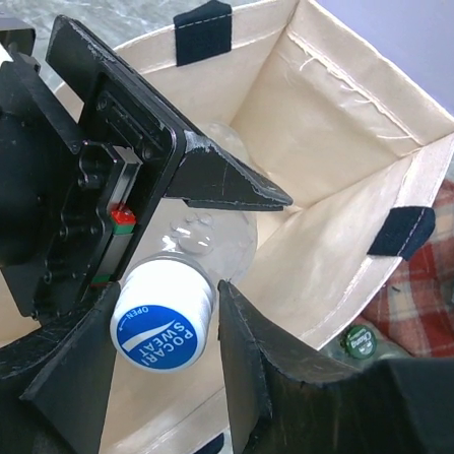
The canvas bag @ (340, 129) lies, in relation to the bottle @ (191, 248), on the right side of it in the image.
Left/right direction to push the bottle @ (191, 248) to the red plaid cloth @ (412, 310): right.
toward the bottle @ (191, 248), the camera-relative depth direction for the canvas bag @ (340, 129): closer
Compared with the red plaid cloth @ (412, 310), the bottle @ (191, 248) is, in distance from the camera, closer.
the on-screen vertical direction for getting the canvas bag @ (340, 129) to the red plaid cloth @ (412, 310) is down
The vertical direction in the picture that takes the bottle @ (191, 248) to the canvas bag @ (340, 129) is up.
